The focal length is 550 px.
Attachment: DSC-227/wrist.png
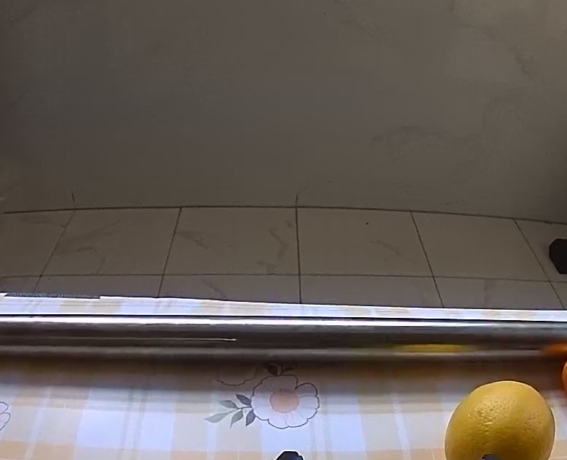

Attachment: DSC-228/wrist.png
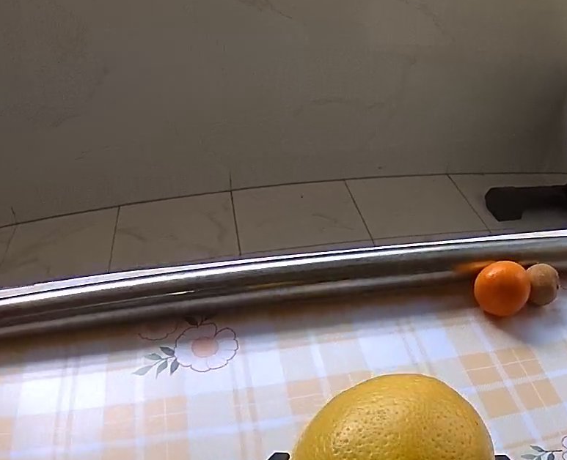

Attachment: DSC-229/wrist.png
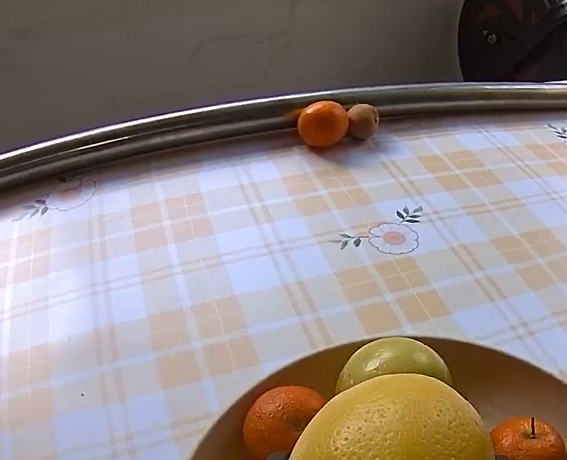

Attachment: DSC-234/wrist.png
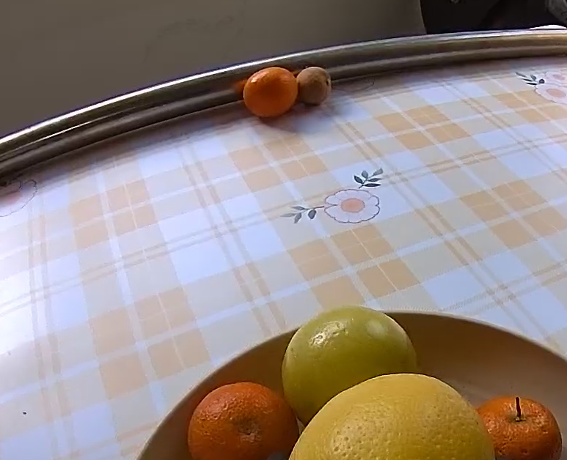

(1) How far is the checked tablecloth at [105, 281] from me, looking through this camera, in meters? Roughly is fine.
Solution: 0.3m or so.
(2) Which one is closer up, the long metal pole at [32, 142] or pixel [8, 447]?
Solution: Pixel [8, 447] is closest.
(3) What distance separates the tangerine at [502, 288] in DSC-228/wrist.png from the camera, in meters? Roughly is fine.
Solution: About 0.3m.
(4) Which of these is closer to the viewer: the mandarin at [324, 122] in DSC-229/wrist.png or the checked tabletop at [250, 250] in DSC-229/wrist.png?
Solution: That would be the checked tabletop.
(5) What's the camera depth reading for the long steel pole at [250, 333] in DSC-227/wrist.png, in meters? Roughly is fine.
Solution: It's 0.3m away.
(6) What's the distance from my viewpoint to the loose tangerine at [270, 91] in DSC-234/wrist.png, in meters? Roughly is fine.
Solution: About 0.4m.
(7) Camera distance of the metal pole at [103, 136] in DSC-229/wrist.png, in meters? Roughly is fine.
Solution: Its depth is about 0.4m.
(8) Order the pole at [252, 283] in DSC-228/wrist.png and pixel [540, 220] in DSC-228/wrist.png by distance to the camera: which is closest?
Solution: The pole at [252, 283] in DSC-228/wrist.png is closer to the camera.
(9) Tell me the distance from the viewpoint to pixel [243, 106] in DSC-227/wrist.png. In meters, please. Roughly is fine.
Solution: Maybe 1.3m.
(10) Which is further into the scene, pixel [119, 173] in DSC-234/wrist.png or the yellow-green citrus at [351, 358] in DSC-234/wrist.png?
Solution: That's pixel [119, 173] in DSC-234/wrist.png.
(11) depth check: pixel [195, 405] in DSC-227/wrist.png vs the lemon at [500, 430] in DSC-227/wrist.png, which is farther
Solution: Looks like pixel [195, 405] in DSC-227/wrist.png.
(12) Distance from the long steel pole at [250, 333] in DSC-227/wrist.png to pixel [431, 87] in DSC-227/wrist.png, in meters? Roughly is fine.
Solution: Approximately 1.1m.
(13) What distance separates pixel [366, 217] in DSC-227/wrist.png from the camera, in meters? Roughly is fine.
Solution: Pixel [366, 217] in DSC-227/wrist.png sits about 1.4m away.
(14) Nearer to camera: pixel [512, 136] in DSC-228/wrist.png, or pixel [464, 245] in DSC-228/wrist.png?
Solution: Should be pixel [464, 245] in DSC-228/wrist.png.
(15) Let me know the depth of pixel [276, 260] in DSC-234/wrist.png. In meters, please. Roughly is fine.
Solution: Its depth is about 0.3m.
